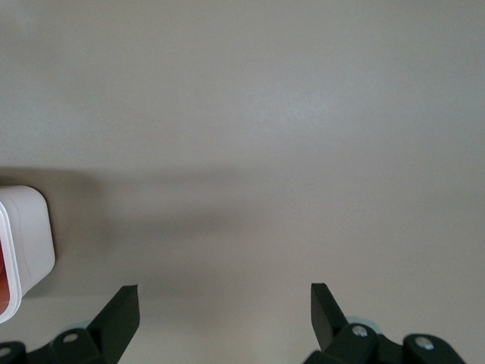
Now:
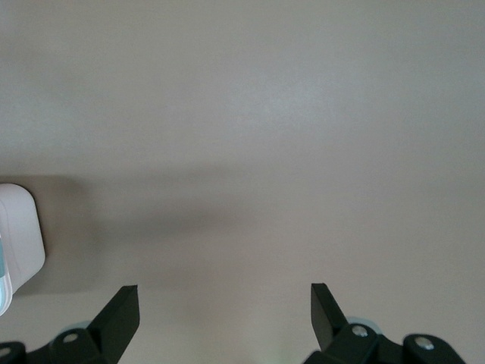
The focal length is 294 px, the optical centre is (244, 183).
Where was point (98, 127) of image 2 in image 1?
[112, 130]
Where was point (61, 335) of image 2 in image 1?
on the gripper
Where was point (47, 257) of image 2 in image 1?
[57, 259]
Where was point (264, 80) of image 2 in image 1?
[281, 87]
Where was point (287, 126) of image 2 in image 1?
[303, 135]
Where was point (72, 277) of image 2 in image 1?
[80, 279]
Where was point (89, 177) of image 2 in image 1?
[101, 181]
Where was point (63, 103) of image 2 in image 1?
[78, 106]
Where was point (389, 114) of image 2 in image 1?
[409, 126]
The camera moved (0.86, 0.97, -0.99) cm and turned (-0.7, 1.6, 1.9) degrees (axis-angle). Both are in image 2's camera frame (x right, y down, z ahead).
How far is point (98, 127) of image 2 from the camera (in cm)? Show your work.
Match in image 1: (112, 130)
Lens distortion: small
With the camera's turn undone = (112, 130) rotated by (0.7, -1.6, -1.9) degrees = (100, 130)
Shift in y = 130 - 127 = 3 px, too small to triangulate
Depth by eye ≈ 57.2 cm
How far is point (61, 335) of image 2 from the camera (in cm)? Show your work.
Match in image 1: it moves with the camera, so can't triangulate
Depth by eye ≈ 11.2 cm
